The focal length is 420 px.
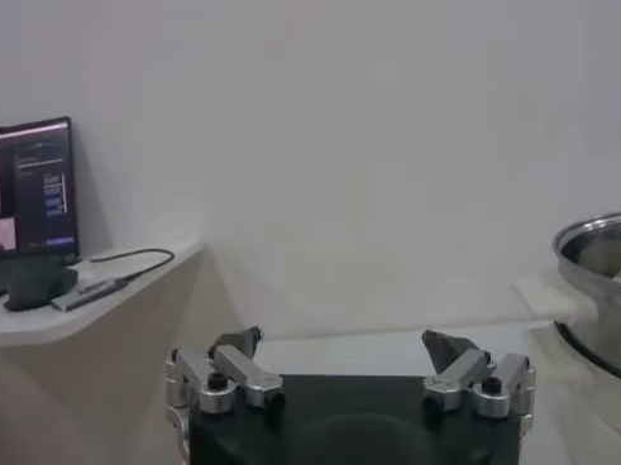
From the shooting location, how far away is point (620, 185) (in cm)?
60.6

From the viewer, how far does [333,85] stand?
0.66 metres

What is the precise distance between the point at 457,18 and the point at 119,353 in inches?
33.46

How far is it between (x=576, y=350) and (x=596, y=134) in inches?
16.22

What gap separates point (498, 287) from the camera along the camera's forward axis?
669 mm

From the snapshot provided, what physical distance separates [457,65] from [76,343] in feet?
2.87

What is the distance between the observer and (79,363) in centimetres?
86.3

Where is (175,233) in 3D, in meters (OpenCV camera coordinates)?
(-0.245, 0.001, 0.765)

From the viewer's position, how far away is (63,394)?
2.906 feet

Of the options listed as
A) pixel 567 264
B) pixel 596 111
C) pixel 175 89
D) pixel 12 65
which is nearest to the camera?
pixel 567 264

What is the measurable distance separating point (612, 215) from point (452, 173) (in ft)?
0.84

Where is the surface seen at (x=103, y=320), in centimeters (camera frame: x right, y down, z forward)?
(-40.6, 17.2, 82.8)

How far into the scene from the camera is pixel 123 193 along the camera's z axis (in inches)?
30.35

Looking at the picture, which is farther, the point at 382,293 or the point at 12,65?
the point at 12,65

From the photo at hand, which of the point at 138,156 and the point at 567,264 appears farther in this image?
the point at 138,156

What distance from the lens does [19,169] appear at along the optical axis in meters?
0.77

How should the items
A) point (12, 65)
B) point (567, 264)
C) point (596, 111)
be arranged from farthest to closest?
point (12, 65), point (596, 111), point (567, 264)

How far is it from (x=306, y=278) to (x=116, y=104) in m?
0.45

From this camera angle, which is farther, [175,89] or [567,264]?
[175,89]

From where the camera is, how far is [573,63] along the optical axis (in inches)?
23.18

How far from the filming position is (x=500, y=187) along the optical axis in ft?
2.10

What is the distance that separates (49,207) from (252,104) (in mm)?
407

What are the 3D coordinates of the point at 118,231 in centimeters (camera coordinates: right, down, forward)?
(-35.8, -0.1, 78.7)
